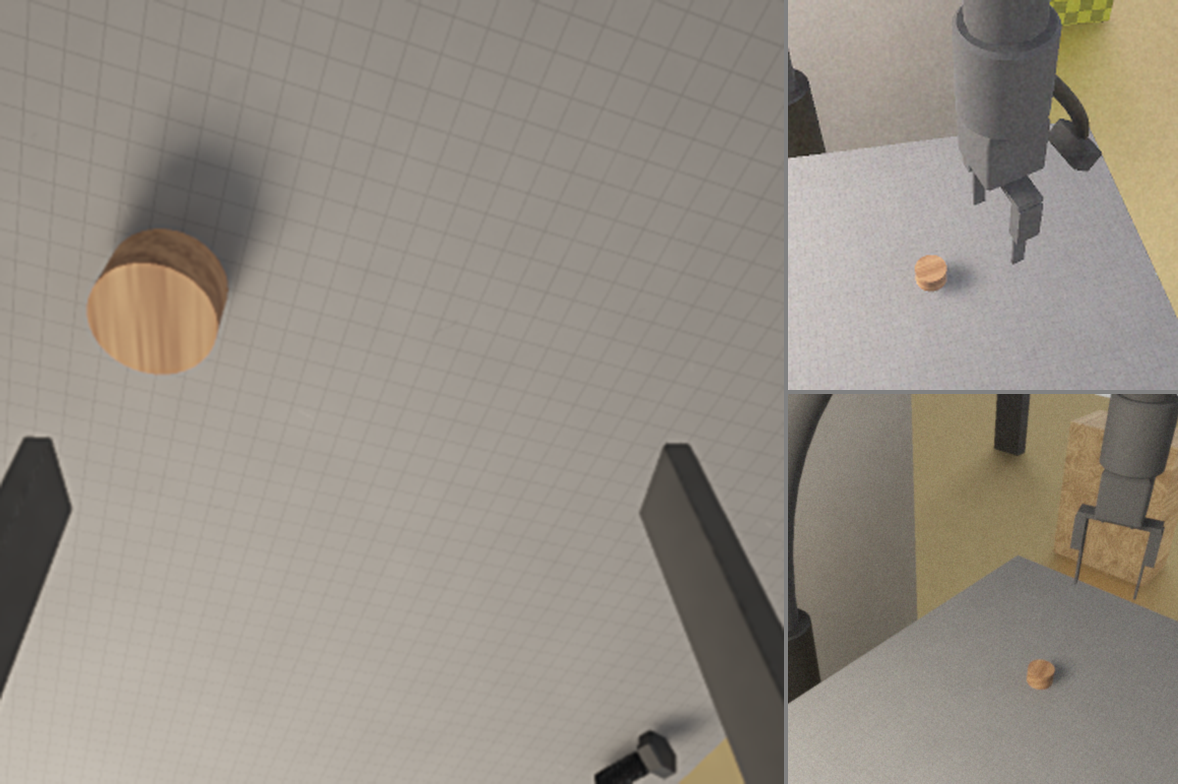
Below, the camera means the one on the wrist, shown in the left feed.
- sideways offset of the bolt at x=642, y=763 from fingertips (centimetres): 13.7 right
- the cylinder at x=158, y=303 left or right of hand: left
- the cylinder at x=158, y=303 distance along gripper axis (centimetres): 11.6
